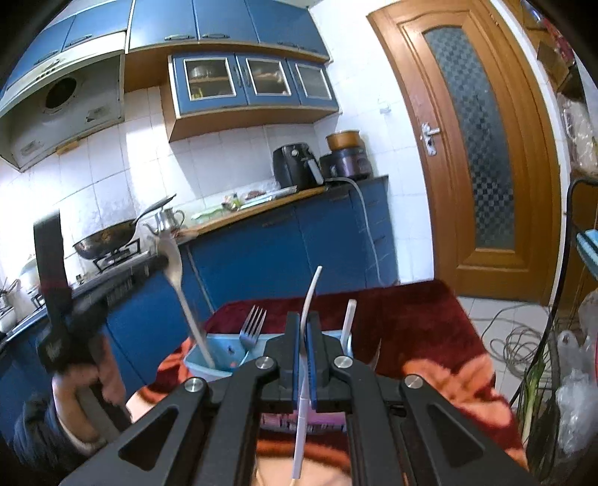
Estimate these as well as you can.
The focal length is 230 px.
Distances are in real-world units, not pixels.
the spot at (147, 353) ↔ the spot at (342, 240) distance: 100.9 centimeters
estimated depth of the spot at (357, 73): 110.8 centimeters
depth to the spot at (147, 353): 61.6 centimeters
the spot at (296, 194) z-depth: 92.1 centimeters
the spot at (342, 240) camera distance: 115.0 centimeters
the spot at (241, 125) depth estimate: 120.0 centimeters
